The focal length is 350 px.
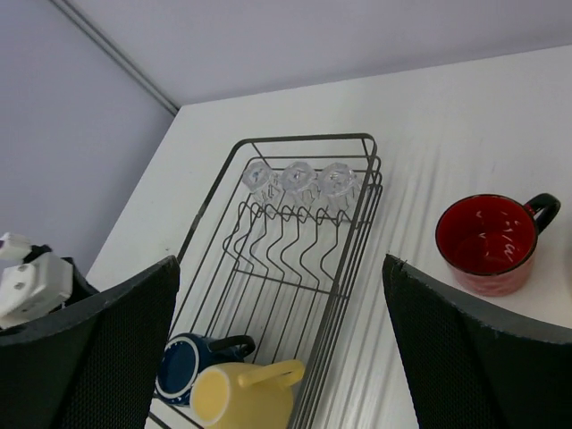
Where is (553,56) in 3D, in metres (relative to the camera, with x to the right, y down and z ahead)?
(0.380, -0.223, 0.488)

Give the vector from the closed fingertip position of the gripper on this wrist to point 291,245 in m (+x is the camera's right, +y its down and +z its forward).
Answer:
(0.014, 0.027, 0.408)

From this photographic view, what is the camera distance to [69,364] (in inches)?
2.87

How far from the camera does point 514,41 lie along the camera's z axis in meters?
0.526

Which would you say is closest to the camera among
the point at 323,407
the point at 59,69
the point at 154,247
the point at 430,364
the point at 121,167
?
the point at 430,364

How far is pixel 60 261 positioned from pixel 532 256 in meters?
0.426

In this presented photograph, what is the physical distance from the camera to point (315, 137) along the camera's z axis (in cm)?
49.4

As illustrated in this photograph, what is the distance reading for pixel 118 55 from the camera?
0.883m

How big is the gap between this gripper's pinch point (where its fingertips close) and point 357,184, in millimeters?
330

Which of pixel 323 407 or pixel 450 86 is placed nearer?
pixel 323 407

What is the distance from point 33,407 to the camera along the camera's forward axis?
0.210 ft

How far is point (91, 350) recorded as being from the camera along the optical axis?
81 mm

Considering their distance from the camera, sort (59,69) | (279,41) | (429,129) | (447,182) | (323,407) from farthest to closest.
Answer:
1. (59,69)
2. (279,41)
3. (429,129)
4. (447,182)
5. (323,407)

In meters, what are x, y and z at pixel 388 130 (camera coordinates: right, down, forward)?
(0.171, -0.138, 0.573)

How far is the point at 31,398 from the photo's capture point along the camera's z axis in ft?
0.206

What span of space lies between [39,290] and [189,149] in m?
0.633

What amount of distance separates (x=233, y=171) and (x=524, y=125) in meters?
0.502

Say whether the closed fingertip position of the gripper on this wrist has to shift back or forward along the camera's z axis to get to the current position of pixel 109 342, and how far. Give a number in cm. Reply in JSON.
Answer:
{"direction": "back", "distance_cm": 6.0}

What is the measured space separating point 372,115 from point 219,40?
0.376 meters

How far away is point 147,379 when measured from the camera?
0.113 meters

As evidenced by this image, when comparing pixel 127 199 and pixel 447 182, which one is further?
pixel 127 199

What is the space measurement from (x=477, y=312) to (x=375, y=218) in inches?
16.83

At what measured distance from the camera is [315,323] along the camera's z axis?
1.551 feet

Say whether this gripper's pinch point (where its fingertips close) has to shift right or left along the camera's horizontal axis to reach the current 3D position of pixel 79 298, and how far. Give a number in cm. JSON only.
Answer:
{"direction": "left", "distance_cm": 21.3}

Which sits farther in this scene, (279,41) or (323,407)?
(279,41)

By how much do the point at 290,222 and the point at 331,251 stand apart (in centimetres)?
9.8

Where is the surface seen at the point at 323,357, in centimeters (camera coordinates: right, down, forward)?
(4.9, 17.9, 43.9)
